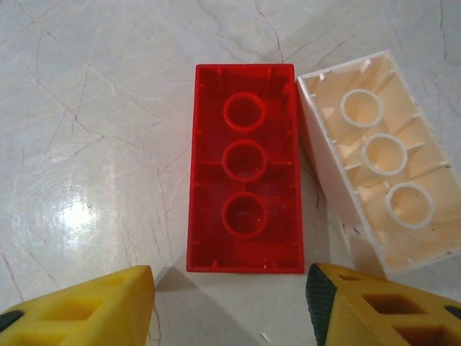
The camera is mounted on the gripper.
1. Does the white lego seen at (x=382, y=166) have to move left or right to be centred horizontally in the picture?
left
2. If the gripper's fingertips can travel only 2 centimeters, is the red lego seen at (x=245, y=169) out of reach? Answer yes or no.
yes
